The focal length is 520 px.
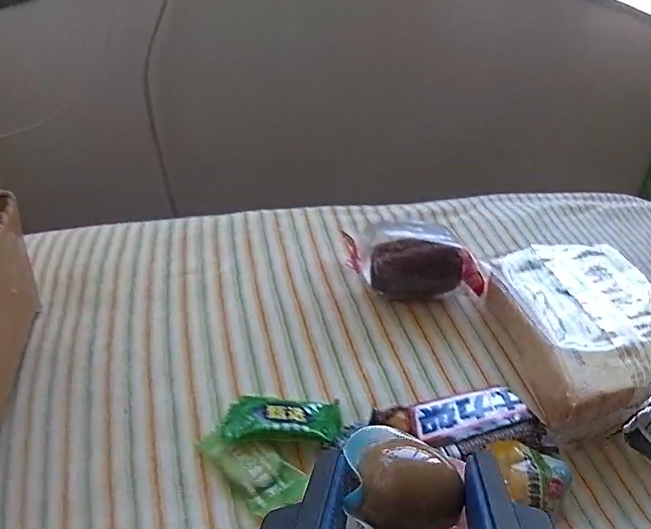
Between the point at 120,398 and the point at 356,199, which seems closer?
the point at 120,398

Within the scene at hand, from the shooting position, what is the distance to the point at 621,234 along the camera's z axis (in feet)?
1.174

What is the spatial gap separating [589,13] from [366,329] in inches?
26.84

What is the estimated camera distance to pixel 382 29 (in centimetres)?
60.0

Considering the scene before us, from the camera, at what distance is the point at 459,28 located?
62.1 cm

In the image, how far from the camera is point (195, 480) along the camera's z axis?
17.4 centimetres

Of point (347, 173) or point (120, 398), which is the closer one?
point (120, 398)

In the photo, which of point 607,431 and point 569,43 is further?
point 569,43

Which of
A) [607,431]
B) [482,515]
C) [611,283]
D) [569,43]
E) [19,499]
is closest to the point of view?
[482,515]

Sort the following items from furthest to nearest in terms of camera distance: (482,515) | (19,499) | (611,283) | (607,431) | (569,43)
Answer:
1. (569,43)
2. (611,283)
3. (607,431)
4. (19,499)
5. (482,515)

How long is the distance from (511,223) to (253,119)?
1.267 ft

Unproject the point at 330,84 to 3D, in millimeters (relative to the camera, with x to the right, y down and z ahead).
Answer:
(0, -226, 625)

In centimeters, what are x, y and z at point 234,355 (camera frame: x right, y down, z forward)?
(-4.1, 4.0, 22.7)

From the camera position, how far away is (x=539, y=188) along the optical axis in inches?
32.19

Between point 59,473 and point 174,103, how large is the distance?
0.505 m

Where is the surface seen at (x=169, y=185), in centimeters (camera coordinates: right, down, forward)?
(-20.2, -10.4, 64.5)

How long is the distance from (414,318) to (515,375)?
59mm

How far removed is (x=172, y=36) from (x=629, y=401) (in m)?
0.570

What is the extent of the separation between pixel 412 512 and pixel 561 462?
0.349 feet

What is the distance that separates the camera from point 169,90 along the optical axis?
0.577 m

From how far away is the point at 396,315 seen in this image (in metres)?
0.259

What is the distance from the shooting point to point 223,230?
0.307 metres

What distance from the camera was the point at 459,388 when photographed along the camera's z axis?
8.78 inches
